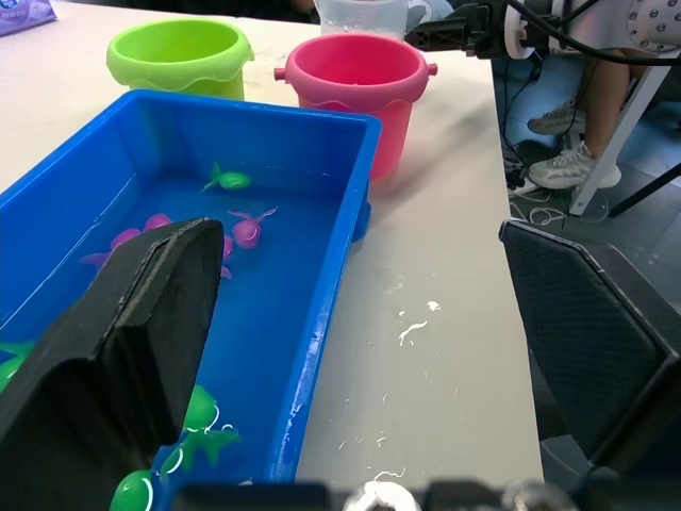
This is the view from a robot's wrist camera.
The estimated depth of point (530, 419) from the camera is 215 mm.
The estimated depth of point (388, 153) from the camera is 349 mm.
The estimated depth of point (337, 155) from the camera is 299 mm.
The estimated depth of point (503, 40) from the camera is 374 mm.
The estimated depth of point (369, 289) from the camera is 274 mm.
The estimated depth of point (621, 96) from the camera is 1233 mm.
